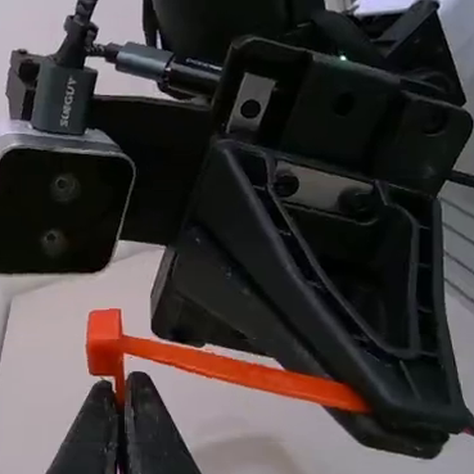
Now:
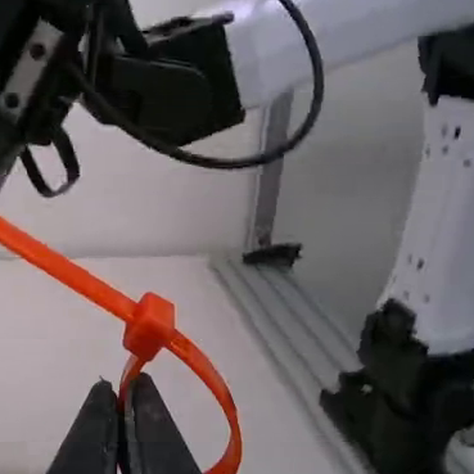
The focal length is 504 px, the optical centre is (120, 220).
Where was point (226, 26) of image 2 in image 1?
moved
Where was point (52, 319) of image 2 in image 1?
hidden
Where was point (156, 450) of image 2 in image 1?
on the gripper
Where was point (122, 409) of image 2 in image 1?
on the gripper
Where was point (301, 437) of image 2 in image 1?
out of view
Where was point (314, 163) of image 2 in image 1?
hidden
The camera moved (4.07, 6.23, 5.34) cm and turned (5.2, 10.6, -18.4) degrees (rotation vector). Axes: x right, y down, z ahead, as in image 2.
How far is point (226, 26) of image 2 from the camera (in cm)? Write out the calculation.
Match in image 1: it moved, so can't triangulate
Estimated depth ~ 26.0 cm
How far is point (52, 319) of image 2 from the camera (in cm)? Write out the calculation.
Match in image 1: hidden, so can't triangulate
Estimated depth ~ 77.2 cm
